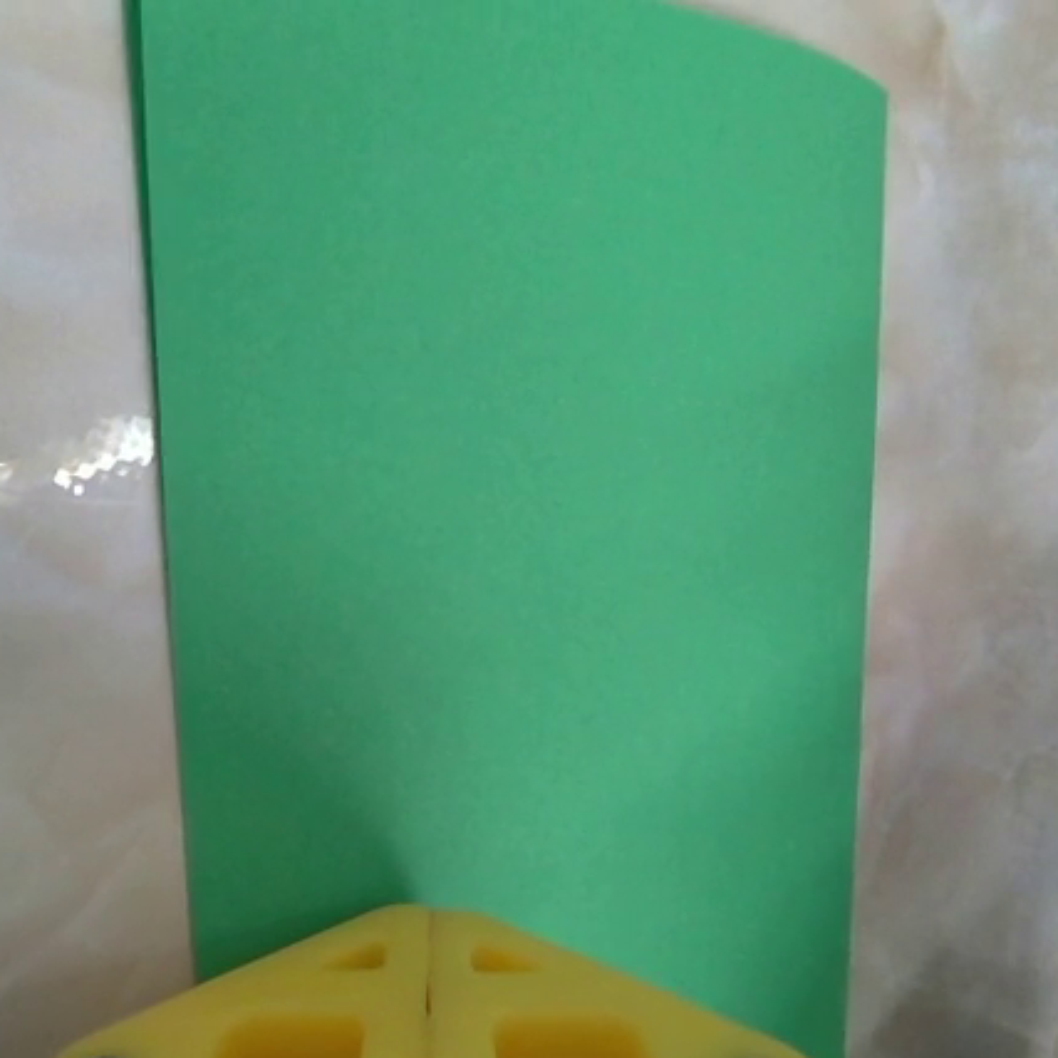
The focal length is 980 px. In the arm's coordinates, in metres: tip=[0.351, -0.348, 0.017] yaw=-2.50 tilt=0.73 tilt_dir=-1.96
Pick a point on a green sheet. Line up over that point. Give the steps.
Green sheet: pixel (519, 271)
Where the gripper would land: (420, 952)
Offset right in the image ≈ 0.010 m
Offset up in the image ≈ 0.065 m
Image right, in the arm's axes = (cos(yaw), sin(yaw)) = (cos(-2.50), sin(-2.50)) = (-0.801, -0.598)
Image up, in the arm's axes = (-sin(yaw), cos(yaw)) = (0.598, -0.801)
Move = offset right · image right + offset up · image up = 0.010 · (-0.801, -0.598) + 0.065 · (0.598, -0.801) = (0.031, -0.058) m
Target = tip + move = (0.351, -0.348) + (0.031, -0.058) = (0.382, -0.406) m
Length of the move = √(0.031² + (-0.058)²) = 0.066 m
Lined up before moving (within 0.02 m)? 0.066 ≥ 0.02, so no
